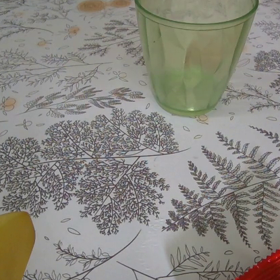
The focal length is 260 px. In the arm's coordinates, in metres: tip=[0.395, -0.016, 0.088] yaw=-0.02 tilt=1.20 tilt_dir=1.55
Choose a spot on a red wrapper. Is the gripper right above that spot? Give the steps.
Red wrapper: at (274, 268)
Going straight down, the gripper lands at: (165, 276)
Error right in the image ~ 0.055 m
Error up in the image ~ -0.002 m
Image right, in the arm's axes = (cos(yaw), sin(yaw)) = (cos(-0.02), sin(-0.02)) = (1.000, -0.020)
Image up, in the arm's axes = (-sin(yaw), cos(yaw)) = (0.020, 1.000)
Move = error right * image right + error up * image up = 0.055 * (1.000, -0.020) + (-0.002) * (0.020, 1.000) = (0.055, -0.003) m
New position = tip + move = (0.395, -0.016) + (0.055, -0.003) = (0.450, -0.019) m
Distance to move = sqrt(0.055**2 + (-0.003)**2) = 0.055 m
Lined up (within 0.02 m)? 0.055 >= 0.02, so no
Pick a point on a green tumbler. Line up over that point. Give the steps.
Green tumbler: at (196, 38)
Going straight down, the gripper lands at: (165, 276)
Error right in the image ~ 0.022 m
Error up in the image ~ 0.107 m
Image right, in the arm's axes = (cos(yaw), sin(yaw)) = (cos(-0.02), sin(-0.02)) = (1.000, -0.020)
Image up, in the arm's axes = (-sin(yaw), cos(yaw)) = (0.020, 1.000)
Move = error right * image right + error up * image up = 0.022 * (1.000, -0.020) + 0.107 * (0.020, 1.000) = (0.024, 0.107) m
New position = tip + move = (0.395, -0.016) + (0.024, 0.107) = (0.419, 0.091) m
Distance to move = sqrt(0.024**2 + 0.107**2) = 0.110 m
Lined up before moving (within 0.02 m)? 0.110 >= 0.02, so no
